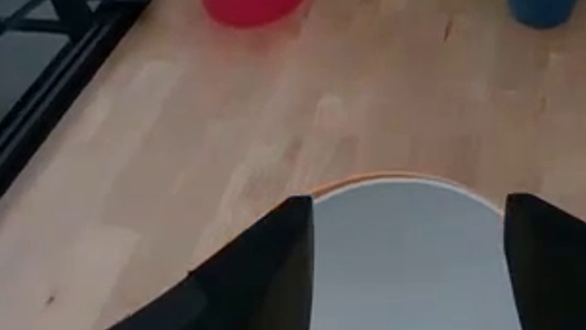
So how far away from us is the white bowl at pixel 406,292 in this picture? 318 millimeters
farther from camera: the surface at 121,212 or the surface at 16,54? The surface at 16,54
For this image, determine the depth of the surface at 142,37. 592 millimeters
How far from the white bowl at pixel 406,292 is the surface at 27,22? 2094 millimeters
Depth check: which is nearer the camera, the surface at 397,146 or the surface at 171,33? The surface at 397,146
